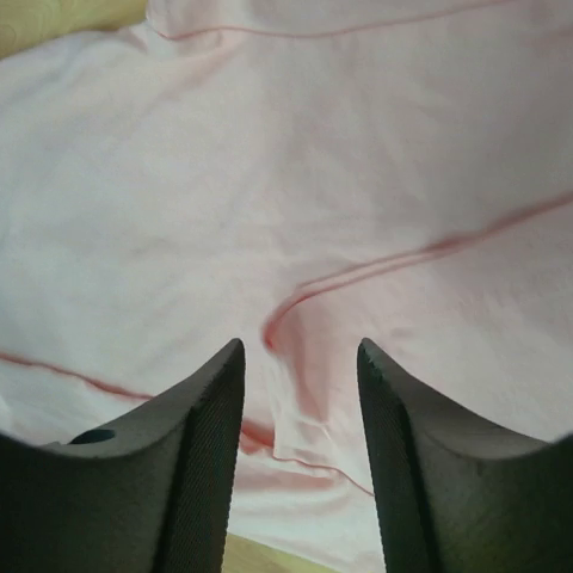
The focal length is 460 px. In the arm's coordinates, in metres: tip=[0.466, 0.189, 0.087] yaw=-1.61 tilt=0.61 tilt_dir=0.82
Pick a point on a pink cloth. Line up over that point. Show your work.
Pink cloth: pixel (155, 184)
Spot straight below the gripper: (373, 269)
Error right in the picture: about -0.119 m
Error up in the picture: about 0.023 m
Picture right, in the arm's axes = (cos(yaw), sin(yaw)) = (cos(-1.61), sin(-1.61)) = (-0.039, -0.999)
Picture up, in the arm's axes = (-sin(yaw), cos(yaw)) = (0.999, -0.039)
Move = error right * picture right + error up * picture up = -0.119 * (-0.039, -0.999) + 0.023 * (0.999, -0.039) = (0.028, 0.118) m
New position = tip + move = (0.466, 0.189) + (0.028, 0.118) = (0.494, 0.307) m
Length of the move = sqrt(0.028^2 + 0.118^2) = 0.121 m
Lined up already (within 0.02 m)? 0.121 >= 0.02, so no
